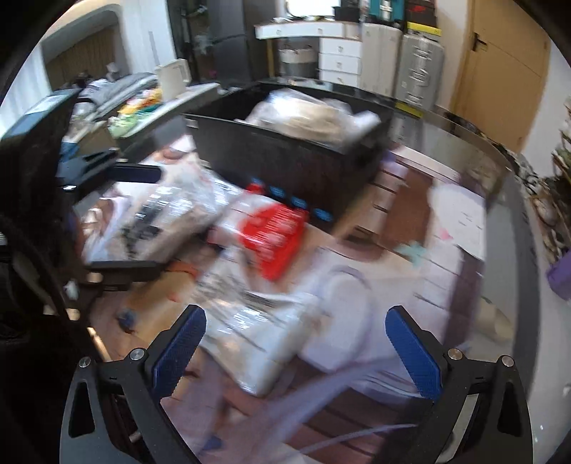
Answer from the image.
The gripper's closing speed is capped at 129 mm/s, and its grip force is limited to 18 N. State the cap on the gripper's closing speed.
The gripper's closing speed is capped at 129 mm/s.

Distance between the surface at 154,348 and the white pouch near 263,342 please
roughly 7 centimetres

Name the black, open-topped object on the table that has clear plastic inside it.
It is a black box.

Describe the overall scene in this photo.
A glass-topped table in a room holds a black open box and several shiny packets, including a red one and some silvery ones. Dark gripper fingers reach in from the bottom edge, and a black device stands at the left. A white set of drawers, a suitcase and a wooden door are in the background.

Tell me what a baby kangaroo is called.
A baby kangaroo is called a joey.

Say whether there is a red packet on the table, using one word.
Yes

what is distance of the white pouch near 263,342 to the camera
roughly 12 centimetres

